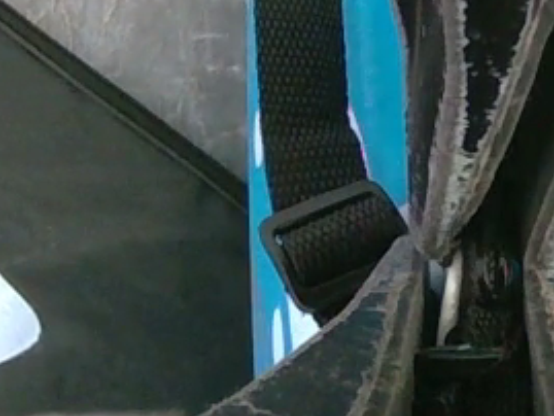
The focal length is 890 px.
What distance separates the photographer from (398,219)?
157mm

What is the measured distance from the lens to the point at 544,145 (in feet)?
0.344

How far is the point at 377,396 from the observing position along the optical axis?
8.6 cm

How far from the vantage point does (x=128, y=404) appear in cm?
34.5

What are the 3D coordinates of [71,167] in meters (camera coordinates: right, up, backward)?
(-0.077, 0.016, -0.377)

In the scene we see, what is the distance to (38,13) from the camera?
40.1cm

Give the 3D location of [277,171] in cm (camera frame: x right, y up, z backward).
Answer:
(0.1, 0.7, -16.8)

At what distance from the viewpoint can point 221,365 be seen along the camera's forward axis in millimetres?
352

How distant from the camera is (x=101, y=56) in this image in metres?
0.396

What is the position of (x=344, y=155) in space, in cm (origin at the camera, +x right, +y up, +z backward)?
(1.3, 1.0, -16.8)

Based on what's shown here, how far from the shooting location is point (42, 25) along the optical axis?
39.9 cm

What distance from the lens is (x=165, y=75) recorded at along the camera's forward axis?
393 mm
